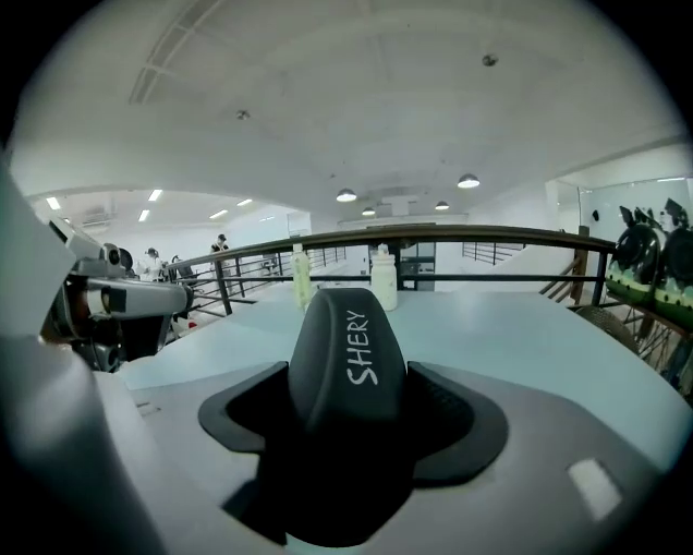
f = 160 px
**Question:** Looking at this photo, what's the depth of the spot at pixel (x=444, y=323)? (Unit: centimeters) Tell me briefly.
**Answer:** Maybe 39.1 cm.

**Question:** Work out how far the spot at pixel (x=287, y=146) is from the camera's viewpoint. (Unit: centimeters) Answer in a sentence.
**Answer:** I'd estimate 318.8 cm.

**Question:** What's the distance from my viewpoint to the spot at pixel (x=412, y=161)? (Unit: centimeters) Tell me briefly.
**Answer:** 404.9 cm from the camera.

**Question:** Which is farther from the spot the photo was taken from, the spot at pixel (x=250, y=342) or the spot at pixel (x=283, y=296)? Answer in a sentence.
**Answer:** The spot at pixel (x=283, y=296) is farther.

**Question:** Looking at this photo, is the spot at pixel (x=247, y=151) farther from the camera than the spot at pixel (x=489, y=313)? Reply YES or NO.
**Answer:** YES

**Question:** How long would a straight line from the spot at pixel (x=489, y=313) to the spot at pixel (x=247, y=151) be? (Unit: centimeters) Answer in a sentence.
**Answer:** The distance is about 419.7 cm.

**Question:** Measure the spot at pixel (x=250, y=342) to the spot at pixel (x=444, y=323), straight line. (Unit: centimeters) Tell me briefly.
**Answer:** ~50.7 cm

